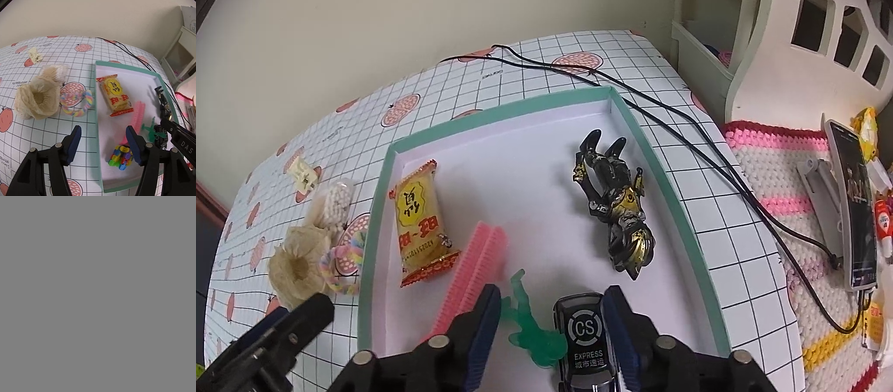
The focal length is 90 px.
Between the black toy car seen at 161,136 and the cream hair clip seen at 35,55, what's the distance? About 15.8 inches
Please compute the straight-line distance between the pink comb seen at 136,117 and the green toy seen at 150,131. About 2.0 inches
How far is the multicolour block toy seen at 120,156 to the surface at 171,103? About 8.8 inches
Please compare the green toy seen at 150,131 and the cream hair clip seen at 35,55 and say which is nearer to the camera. The green toy
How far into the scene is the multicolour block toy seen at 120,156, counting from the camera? About 4.9 inches
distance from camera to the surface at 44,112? About 5.8 inches
